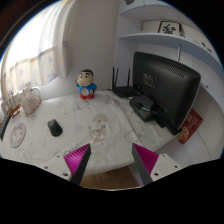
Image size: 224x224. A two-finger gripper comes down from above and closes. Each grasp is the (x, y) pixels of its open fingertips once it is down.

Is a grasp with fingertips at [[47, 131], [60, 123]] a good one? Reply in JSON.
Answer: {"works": true}

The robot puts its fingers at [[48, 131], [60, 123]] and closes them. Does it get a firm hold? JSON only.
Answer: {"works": true}

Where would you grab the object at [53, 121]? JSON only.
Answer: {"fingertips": [[48, 131], [60, 123]]}

